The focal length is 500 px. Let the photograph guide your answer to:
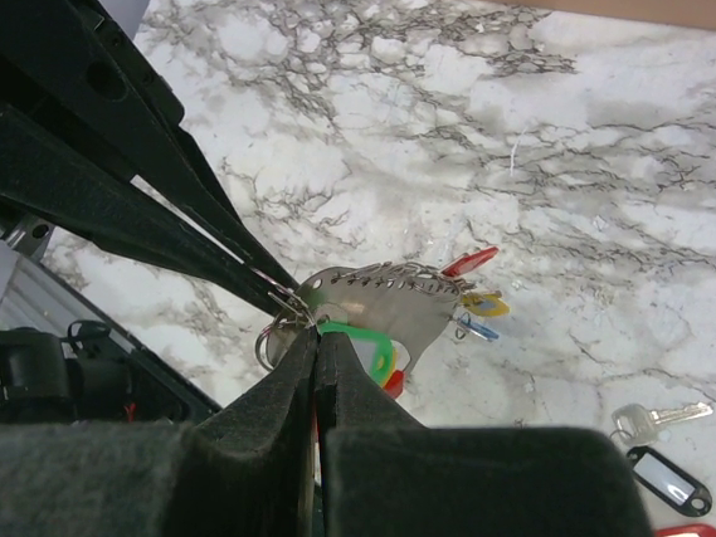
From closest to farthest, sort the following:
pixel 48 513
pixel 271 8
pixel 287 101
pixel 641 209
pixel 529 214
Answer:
pixel 48 513
pixel 641 209
pixel 529 214
pixel 287 101
pixel 271 8

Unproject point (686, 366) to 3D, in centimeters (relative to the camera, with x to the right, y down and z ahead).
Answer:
(20.2, 6.0, 30.5)

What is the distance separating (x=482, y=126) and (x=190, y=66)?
1.199ft

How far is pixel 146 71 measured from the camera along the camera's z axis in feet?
0.530

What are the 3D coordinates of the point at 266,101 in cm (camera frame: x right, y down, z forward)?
(-9.4, -17.1, 50.7)

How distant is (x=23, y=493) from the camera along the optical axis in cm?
3.0

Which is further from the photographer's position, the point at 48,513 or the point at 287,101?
the point at 287,101

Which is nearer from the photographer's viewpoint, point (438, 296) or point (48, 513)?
point (48, 513)

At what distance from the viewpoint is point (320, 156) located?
46.3 centimetres

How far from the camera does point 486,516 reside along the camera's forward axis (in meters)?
0.030

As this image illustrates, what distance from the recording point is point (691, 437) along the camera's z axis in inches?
11.70

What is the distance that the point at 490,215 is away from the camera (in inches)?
14.93

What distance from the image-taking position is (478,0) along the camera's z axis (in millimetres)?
416

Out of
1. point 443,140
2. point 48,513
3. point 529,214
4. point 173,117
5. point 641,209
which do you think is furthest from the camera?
point 443,140

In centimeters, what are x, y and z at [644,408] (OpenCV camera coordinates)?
(18.0, 8.8, 31.0)

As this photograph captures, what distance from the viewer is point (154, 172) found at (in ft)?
0.436

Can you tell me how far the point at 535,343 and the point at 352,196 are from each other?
19.5cm

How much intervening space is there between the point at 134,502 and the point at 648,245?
36.2 cm

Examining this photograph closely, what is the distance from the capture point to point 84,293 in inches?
23.23

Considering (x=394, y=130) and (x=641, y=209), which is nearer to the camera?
(x=641, y=209)

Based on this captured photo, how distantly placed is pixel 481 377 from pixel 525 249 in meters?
0.098

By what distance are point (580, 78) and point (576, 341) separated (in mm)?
191

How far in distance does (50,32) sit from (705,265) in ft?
1.157
